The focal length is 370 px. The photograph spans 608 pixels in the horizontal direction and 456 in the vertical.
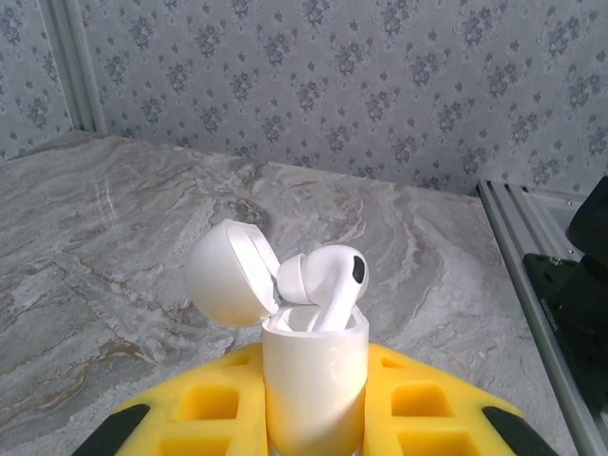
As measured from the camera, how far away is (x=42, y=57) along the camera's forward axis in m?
0.606

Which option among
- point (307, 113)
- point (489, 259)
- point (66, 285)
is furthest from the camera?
point (307, 113)

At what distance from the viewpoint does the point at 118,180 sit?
521 millimetres

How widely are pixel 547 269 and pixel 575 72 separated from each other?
307mm

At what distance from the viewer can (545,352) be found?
0.341 m

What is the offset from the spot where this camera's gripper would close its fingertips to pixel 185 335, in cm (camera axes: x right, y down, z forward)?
(-10.6, 5.7, 22.5)

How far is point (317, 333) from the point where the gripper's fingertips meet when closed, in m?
0.032

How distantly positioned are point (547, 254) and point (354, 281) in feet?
1.614

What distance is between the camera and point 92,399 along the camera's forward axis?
0.264 meters

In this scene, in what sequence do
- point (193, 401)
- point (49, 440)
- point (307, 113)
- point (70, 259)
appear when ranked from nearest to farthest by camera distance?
point (193, 401)
point (49, 440)
point (70, 259)
point (307, 113)

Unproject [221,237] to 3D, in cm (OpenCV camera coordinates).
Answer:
(-1.6, 0.2, 7.0)

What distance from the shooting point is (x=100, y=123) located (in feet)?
2.342

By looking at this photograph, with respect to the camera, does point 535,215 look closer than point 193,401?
No

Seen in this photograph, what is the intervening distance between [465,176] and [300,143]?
29.3 centimetres

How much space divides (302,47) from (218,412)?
0.605 meters

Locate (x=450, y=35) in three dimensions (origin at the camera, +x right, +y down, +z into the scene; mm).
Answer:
(206, -279, 535)

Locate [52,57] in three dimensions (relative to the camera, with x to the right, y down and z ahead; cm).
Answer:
(-43.4, -29.0, 62.4)

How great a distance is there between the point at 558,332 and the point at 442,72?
39.7 centimetres

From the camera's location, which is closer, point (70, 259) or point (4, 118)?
point (70, 259)

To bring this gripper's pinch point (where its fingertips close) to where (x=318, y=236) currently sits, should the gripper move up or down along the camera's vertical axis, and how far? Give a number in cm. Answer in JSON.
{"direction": "up", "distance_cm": 2.6}

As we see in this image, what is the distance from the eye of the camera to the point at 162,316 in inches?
13.08

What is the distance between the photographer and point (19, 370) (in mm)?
278

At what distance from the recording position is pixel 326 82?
0.603 m

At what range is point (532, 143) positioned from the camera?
0.591m

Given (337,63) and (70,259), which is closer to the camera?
(70,259)

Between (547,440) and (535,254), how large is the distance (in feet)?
0.793

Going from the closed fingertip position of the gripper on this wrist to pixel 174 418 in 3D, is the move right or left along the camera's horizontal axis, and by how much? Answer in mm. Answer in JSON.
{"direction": "left", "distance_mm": 23}
